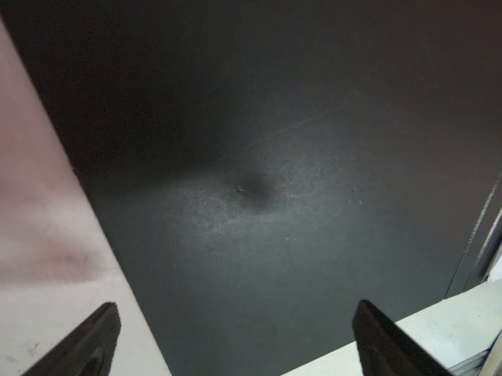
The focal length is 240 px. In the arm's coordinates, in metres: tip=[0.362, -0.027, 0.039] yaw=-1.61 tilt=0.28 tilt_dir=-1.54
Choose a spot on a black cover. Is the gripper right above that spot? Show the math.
Black cover: at (258, 193)
Spot straight below the gripper: (214, 268)
Gap right in the picture: about 0.021 m
Gap up in the picture: about 0.036 m
Picture right, in the arm's axes = (cos(yaw), sin(yaw)) = (cos(-1.61), sin(-1.61)) = (-0.039, -0.999)
Picture up, in the arm's axes = (-sin(yaw), cos(yaw)) = (0.999, -0.039)
Move = gap right * picture right + gap up * picture up = 0.021 * (-0.039, -0.999) + 0.036 * (0.999, -0.039) = (0.035, -0.022) m
Target = tip + move = (0.362, -0.027) + (0.035, -0.022) = (0.397, -0.049) m
Distance to move = sqrt(0.035^2 + (-0.022)^2) = 0.041 m
Lined up (within 0.02 m)? 0.041 >= 0.02, so no
